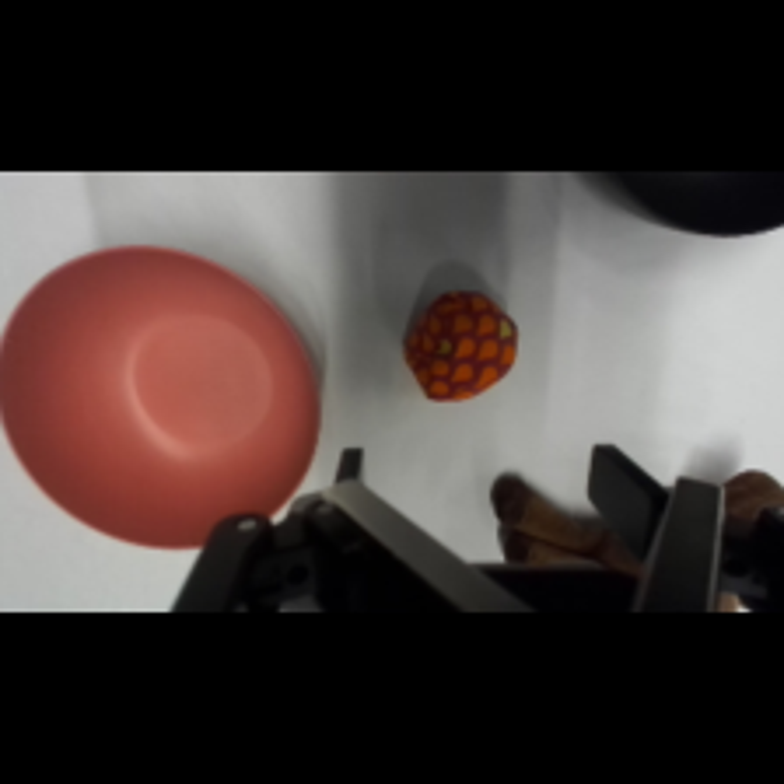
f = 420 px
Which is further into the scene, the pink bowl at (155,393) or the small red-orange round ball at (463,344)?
pink bowl
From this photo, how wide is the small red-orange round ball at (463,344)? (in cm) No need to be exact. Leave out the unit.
7
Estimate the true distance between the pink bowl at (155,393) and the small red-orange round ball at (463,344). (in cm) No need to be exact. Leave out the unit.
21
